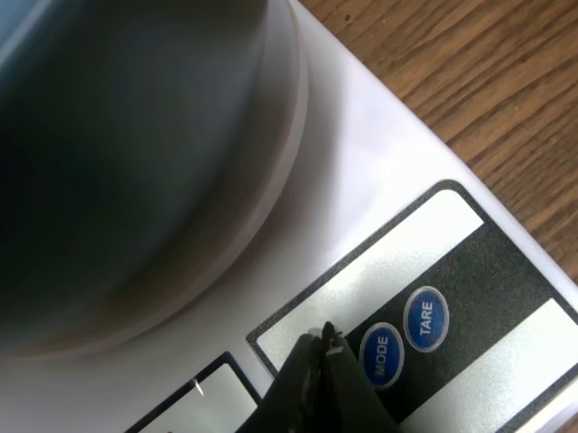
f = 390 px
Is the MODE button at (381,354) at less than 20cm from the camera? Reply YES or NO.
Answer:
YES.
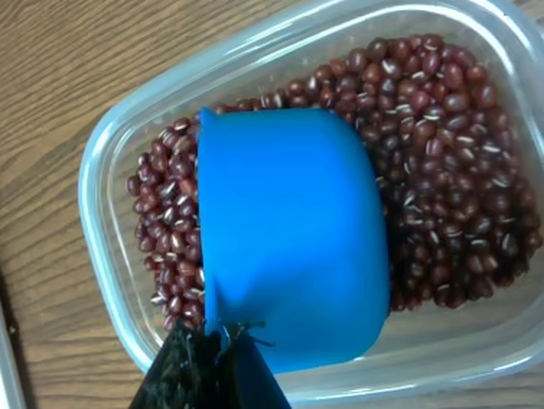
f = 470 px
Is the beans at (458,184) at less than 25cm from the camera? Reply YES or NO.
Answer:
YES.
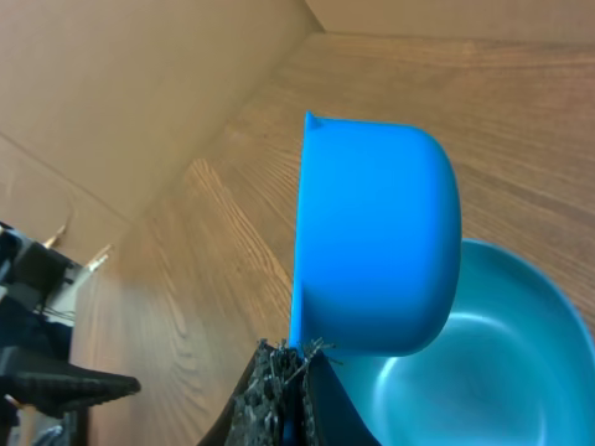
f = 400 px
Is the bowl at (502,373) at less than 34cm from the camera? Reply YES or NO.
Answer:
YES.
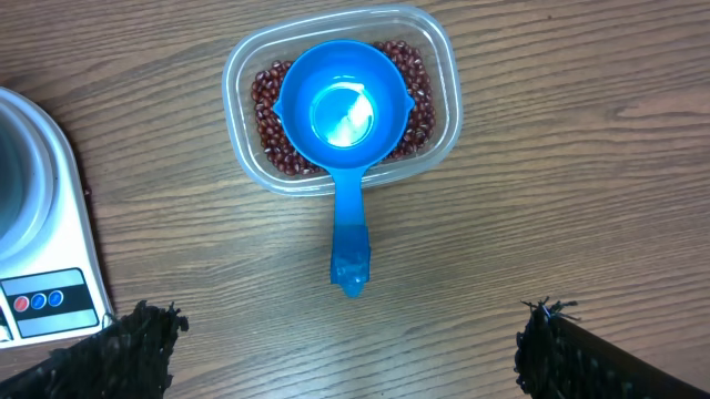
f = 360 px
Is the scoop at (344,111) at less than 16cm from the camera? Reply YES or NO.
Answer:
NO.
